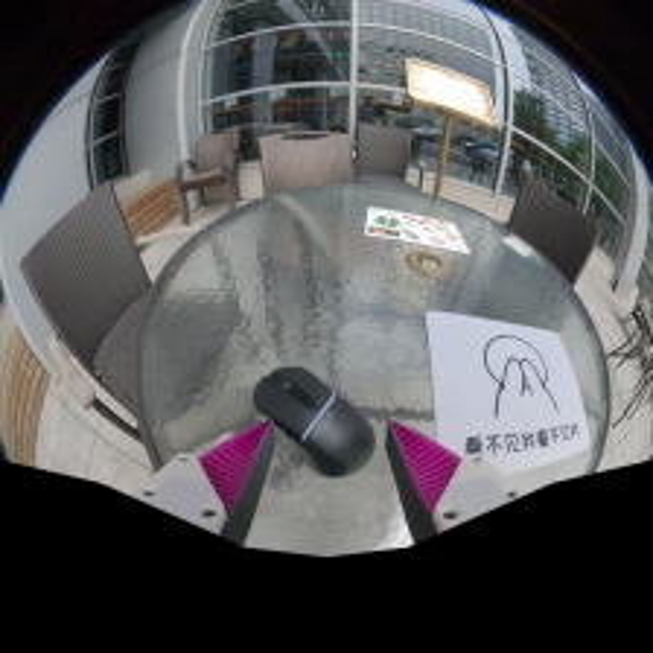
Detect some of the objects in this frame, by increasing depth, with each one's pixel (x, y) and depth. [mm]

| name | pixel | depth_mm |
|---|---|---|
| white paper with drawing | [508, 395] | 229 |
| beige ring | [415, 257] | 405 |
| colorful printed card | [380, 223] | 495 |
| wicker chair | [290, 158] | 1094 |
| wicker chair | [383, 153] | 1977 |
| wooden bench | [150, 211] | 2054 |
| wicker chair | [217, 164] | 2197 |

